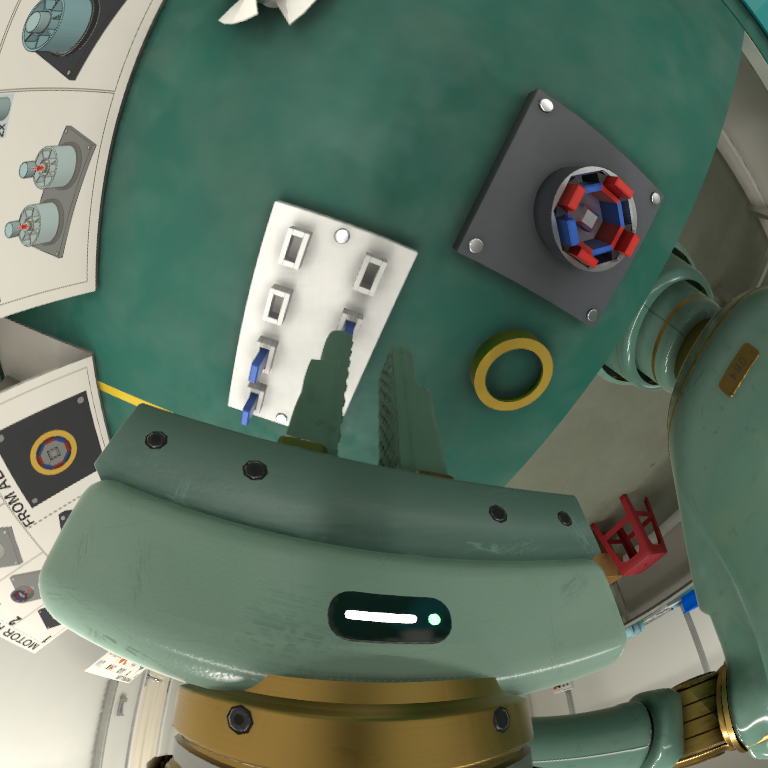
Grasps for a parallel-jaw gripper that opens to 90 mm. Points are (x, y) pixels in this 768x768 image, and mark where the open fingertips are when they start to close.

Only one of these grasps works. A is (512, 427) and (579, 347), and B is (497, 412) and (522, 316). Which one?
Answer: B

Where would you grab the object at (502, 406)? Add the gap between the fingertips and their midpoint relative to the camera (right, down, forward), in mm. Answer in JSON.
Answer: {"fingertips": [[463, 397], [556, 337]], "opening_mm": 80, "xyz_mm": [88, -11, 223]}

